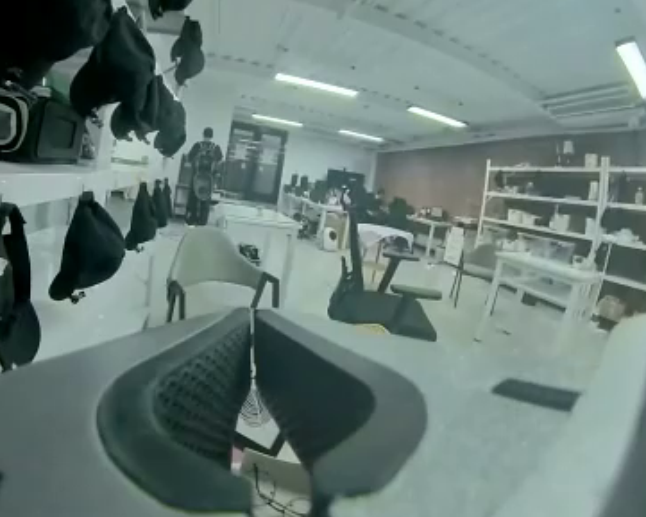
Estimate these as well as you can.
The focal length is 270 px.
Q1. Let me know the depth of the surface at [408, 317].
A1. Approximately 5.0 feet.

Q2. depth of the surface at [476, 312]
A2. I'd estimate 10.0 feet.

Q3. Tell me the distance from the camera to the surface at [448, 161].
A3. About 15.1 feet from the camera.

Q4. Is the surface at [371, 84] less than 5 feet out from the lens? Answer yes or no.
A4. no

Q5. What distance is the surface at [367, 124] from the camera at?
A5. About 13.8 feet.

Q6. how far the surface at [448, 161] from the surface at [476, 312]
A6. My estimate is 9.1 feet.

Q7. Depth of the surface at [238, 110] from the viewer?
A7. About 11.9 feet.

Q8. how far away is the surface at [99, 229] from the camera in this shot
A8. The depth is 1.4 feet.

